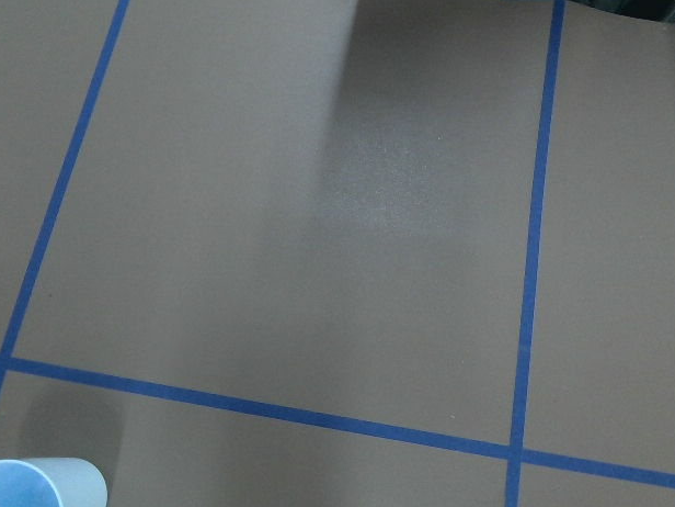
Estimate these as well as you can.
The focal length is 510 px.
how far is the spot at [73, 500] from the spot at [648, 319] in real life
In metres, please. 0.436 metres
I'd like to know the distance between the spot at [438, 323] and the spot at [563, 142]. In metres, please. 0.197 metres
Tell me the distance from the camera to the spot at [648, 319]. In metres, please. 0.404 metres
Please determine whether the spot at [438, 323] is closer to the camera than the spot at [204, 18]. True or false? true
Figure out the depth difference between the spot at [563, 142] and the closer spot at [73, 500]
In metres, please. 0.124 metres
